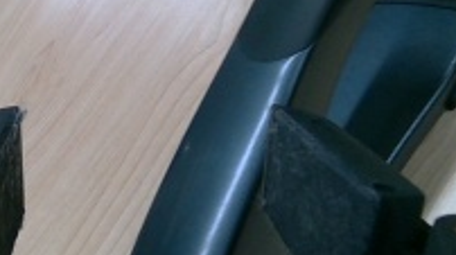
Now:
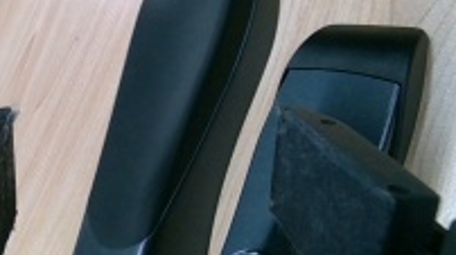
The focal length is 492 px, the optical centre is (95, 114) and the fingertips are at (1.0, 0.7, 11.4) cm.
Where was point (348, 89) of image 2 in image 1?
[430, 18]
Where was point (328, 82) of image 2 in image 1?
[411, 13]
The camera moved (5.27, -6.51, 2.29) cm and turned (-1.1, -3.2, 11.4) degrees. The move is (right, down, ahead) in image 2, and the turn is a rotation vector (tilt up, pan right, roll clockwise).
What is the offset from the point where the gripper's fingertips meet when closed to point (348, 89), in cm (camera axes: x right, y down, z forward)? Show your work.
Same point in image 1: (430, 18)
Lens distortion: small
With the camera's turn undone = (430, 18) rotated by (1.1, 3.2, -11.4) degrees = (445, -66)
Parallax in y = -66 − 89 = -155 px
Pixels from centre = -66 − 114 = -180 px
Depth = (focal length × move down − pixels from centre × move ahead) / parallax = (492 × (-6.51) − (-180) × 2.29) / (-155) = (-3202.92 − (-412.2)) / (-155) = -2790.72 / (-155) = 18.0 cm
Right of the camera = (x − centre x) × depth / focal length = (348 − 95) × 18.0 / 492 = 9.3 cm
Down from the camera = (y − centre y) × depth / focal length = (89 − 114) × 18.0 / 492 = -0.9 cm
From the fingertips = (right, down, depth) − fingertips = (9.3, -0.9, 18.0) − (1.0, 0.7, 11.4) = (8.3, -1.6, 6.6) cm
Between the fingers? no
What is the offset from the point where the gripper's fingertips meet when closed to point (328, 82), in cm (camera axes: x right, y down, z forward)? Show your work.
Same point in image 1: (411, 13)
Lens distortion: small
With the camera's turn undone = (411, 13) rotated by (1.1, 3.2, -11.4) degrees = (424, -67)
Parallax in y = -67 − 82 = -149 px
Pixels from centre = -67 − 114 = -181 px
Depth = (focal length × move down − pixels from centre × move ahead) / parallax = (492 × (-6.51) − (-181) × 2.29) / (-149) = (-3202.92 − (-414.49)) / (-149) = -2788.43 / (-149) = 18.7 cm
Right of the camera = (x − centre x) × depth / focal length = (328 − 95) × 18.7 / 492 = 8.9 cm
Down from the camera = (y − centre y) × depth / focal length = (82 − 114) × 18.7 / 492 = -1.2 cm
From the fingertips = (right, down, depth) − fingertips = (8.9, -1.2, 18.7) − (1.0, 0.7, 11.4) = (7.9, -1.9, 7.3) cm
Between the fingers? no
